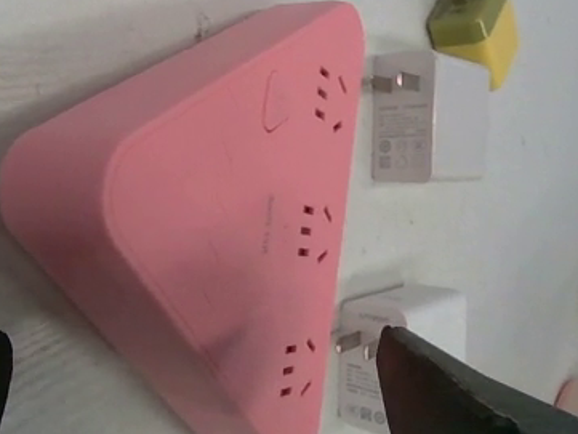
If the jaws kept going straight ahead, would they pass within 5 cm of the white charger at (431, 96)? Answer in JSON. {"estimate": false}
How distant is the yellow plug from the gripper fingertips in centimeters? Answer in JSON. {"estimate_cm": 21.6}
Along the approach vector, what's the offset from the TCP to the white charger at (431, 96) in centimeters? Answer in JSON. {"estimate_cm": 12.8}
